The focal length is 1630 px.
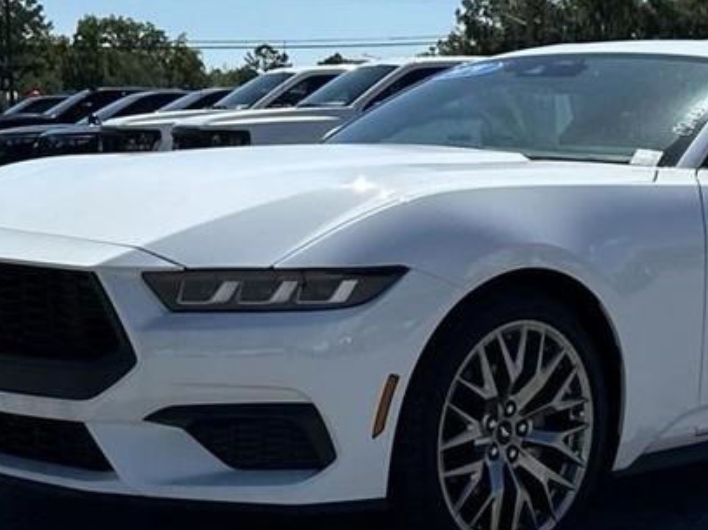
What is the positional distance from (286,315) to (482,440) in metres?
0.71

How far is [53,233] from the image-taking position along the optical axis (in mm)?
4265

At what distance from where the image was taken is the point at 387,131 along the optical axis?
225 inches

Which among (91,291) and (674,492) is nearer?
(91,291)

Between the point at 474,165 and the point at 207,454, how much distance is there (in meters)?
1.27

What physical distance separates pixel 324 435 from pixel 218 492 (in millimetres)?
294

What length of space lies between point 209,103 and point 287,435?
1955cm

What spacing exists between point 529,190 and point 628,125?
0.86 meters

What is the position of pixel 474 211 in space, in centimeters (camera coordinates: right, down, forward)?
(32, -14, 432)

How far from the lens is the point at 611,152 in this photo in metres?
5.11

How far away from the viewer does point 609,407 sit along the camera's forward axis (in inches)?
183

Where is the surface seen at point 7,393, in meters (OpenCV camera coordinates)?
(-0.88, 0.33, 4.21)

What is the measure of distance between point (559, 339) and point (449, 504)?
0.56m

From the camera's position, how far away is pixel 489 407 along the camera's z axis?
14.4ft

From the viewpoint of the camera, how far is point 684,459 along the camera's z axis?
4.85m

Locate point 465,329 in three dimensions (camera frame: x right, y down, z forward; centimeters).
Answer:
(29, 17, 426)

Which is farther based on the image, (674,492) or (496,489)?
(674,492)

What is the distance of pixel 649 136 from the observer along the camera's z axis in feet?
16.9

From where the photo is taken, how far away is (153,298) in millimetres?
4019

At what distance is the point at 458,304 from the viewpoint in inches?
168
